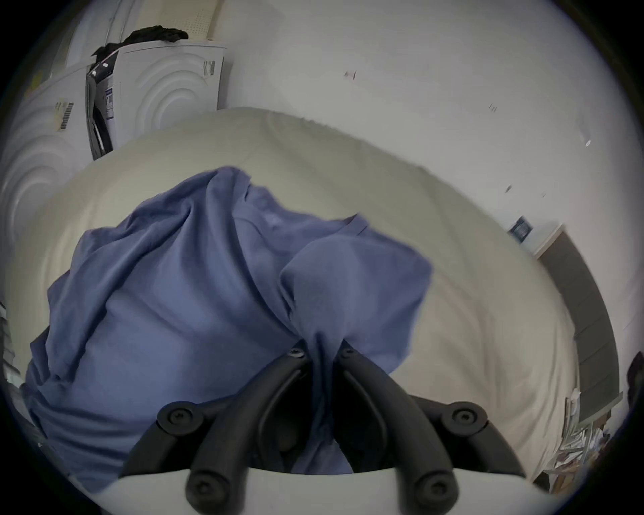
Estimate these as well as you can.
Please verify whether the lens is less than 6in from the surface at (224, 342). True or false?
true

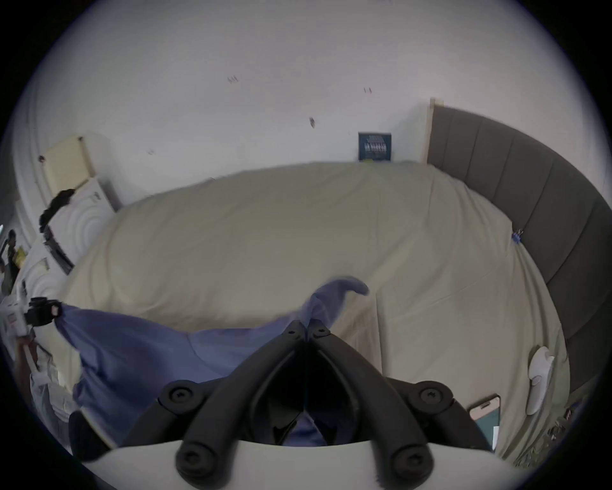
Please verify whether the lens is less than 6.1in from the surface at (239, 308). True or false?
false

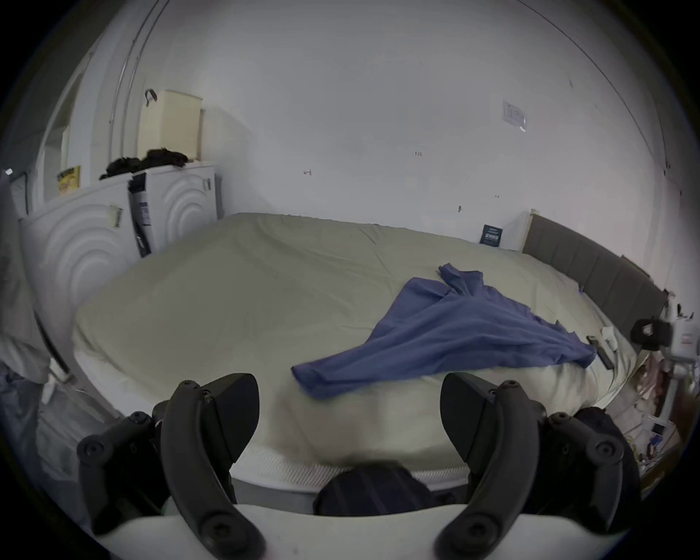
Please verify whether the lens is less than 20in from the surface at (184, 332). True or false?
true

